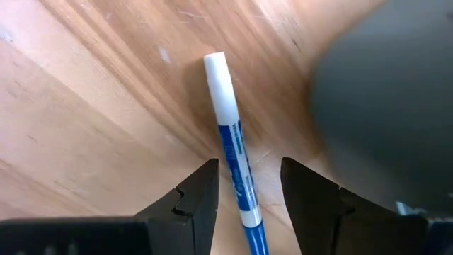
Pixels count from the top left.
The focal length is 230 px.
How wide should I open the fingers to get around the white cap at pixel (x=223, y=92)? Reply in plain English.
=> About 1.1 cm across.
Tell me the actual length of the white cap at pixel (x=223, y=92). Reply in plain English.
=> 3.2 cm or so.
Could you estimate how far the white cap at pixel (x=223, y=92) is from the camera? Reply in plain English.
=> Around 10.3 cm.
